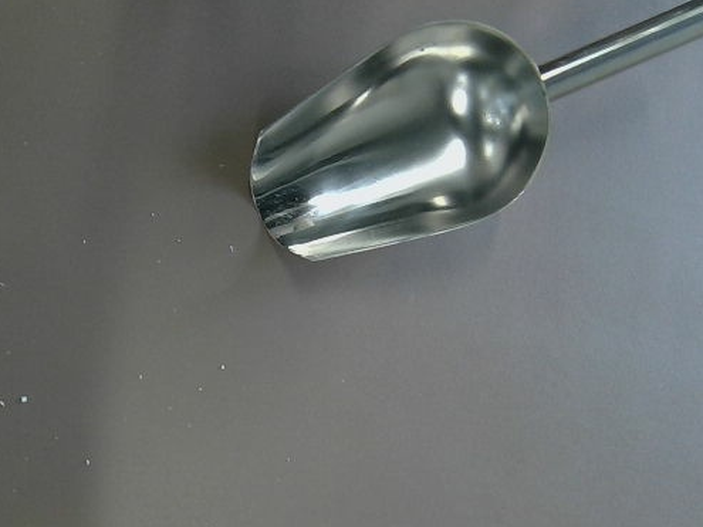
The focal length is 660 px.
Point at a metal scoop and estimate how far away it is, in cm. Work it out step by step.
Location: (399, 141)
Opposite edges: (444, 23), (529, 181)
Apparent span = √((529 − 444)² + (181 − 23)²) = 179 px
Physical span ≈ 8.7 cm
Distance = focal length × physical span ÷ apparent span = 660 × 8.7 ÷ 179 = 32.1 cm
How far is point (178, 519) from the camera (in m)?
0.351
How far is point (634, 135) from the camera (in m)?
0.372
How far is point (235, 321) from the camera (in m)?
0.349
